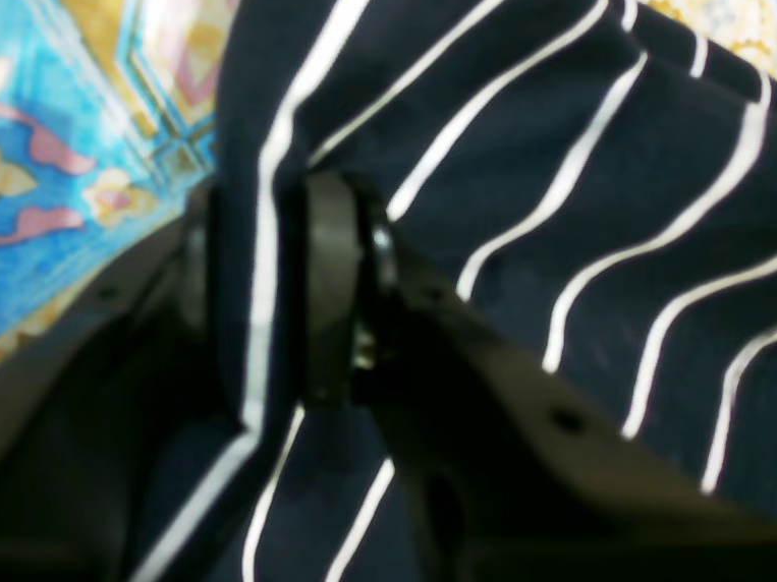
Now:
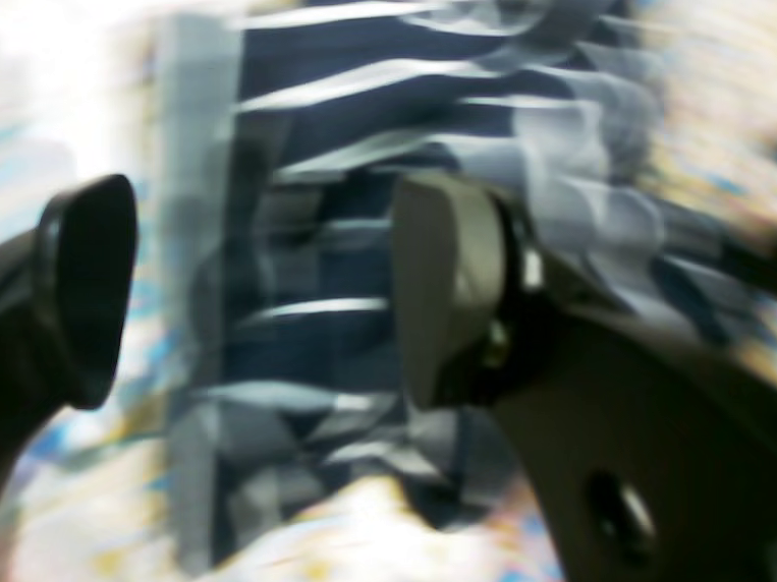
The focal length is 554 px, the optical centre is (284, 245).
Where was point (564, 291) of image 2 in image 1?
on the gripper
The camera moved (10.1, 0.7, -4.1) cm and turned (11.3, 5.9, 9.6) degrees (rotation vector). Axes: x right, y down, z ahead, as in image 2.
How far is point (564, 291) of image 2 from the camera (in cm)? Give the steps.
In image 1: it moves with the camera, so can't triangulate
Estimated depth: about 7.8 cm
